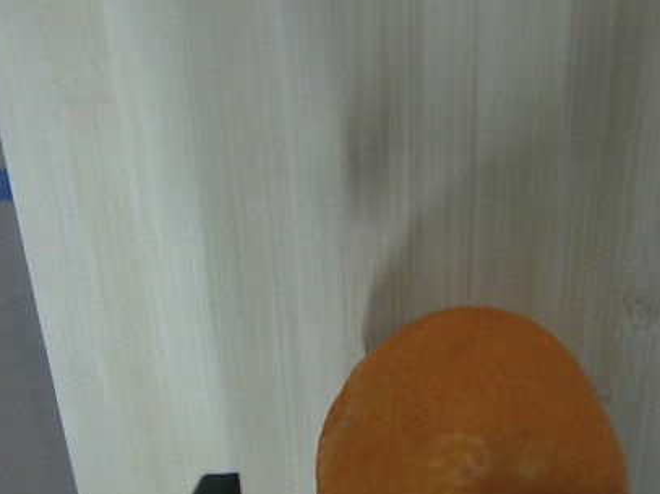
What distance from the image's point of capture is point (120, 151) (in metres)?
0.174

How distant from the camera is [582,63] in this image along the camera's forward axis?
0.486 ft

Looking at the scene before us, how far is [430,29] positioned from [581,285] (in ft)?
0.226

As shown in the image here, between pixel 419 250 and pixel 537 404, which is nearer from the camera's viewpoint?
pixel 537 404

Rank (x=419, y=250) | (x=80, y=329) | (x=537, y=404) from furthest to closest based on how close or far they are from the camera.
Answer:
1. (x=80, y=329)
2. (x=419, y=250)
3. (x=537, y=404)

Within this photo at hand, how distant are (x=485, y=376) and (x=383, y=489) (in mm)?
29

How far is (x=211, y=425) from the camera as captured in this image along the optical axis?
0.206 m

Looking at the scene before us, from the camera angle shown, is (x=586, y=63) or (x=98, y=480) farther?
(x=98, y=480)

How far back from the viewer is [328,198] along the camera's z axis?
0.560 ft

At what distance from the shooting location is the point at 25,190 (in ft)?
0.609

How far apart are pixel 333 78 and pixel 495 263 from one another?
56 millimetres

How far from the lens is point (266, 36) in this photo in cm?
15.6

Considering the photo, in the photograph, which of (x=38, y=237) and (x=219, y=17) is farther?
(x=38, y=237)

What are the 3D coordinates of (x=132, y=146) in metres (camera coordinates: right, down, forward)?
(-0.044, -0.023, 0.173)

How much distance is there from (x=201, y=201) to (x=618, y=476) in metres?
0.108

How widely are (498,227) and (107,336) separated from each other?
103 millimetres

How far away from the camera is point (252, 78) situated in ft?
0.527

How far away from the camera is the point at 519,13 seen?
0.477 feet

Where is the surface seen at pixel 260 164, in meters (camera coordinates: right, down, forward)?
(-0.015, -0.019, 0.170)

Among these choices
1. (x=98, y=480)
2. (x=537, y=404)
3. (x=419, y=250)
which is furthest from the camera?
(x=98, y=480)

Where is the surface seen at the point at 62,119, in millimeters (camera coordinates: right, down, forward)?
(-59, -29, 174)

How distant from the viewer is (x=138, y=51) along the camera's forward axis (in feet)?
0.532

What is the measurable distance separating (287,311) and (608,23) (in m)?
0.099
